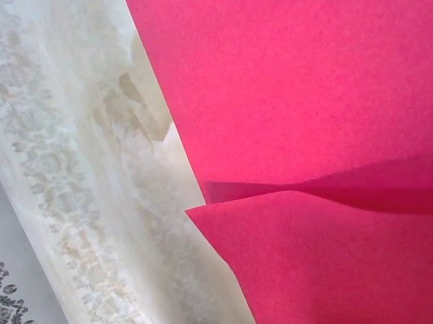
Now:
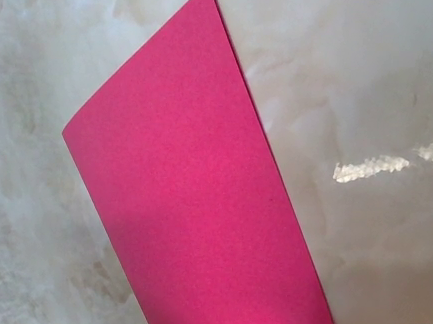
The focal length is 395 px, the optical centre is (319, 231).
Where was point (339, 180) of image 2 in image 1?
out of view
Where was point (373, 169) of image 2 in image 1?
out of view
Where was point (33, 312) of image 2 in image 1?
[59, 168]
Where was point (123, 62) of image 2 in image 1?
out of view
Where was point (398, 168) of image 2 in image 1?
out of view
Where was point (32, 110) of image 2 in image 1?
out of view
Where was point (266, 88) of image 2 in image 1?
out of view
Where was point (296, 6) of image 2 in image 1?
out of view
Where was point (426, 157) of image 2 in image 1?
out of view
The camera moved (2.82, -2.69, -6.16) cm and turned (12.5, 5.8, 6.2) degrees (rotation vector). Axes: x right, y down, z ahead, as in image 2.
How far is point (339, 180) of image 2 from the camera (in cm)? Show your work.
Same point in image 1: out of view, so can't triangulate
Estimated depth ≈ 8.3 cm
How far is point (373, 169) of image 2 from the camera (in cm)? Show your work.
Same point in image 1: out of view, so can't triangulate
Estimated depth ≈ 7.7 cm
